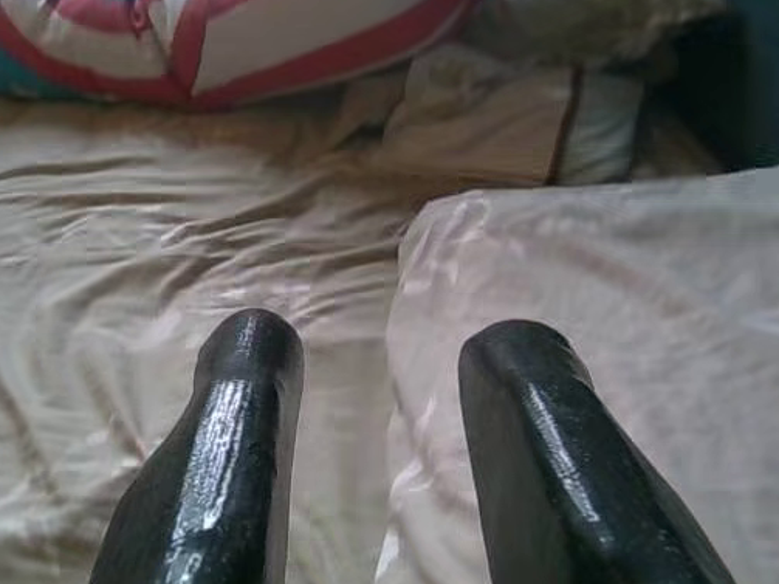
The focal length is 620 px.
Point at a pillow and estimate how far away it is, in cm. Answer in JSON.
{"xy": [593, 6], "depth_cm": 69.1}
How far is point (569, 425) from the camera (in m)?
0.070
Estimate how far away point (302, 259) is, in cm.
64.9
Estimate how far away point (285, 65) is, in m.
0.736
